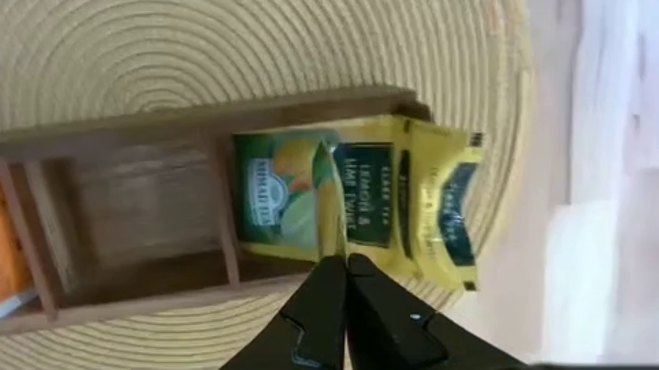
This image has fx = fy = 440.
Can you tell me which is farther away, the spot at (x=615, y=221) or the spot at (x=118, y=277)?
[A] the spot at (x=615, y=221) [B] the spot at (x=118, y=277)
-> [A]
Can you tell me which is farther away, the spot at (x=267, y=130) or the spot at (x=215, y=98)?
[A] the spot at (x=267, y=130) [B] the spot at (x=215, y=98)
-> [B]
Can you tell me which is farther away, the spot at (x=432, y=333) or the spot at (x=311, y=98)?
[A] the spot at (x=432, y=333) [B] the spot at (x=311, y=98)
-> [B]
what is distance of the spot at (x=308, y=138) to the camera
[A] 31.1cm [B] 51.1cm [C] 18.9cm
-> [C]
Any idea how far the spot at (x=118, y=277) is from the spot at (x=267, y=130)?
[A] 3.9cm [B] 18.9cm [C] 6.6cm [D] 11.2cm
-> [D]
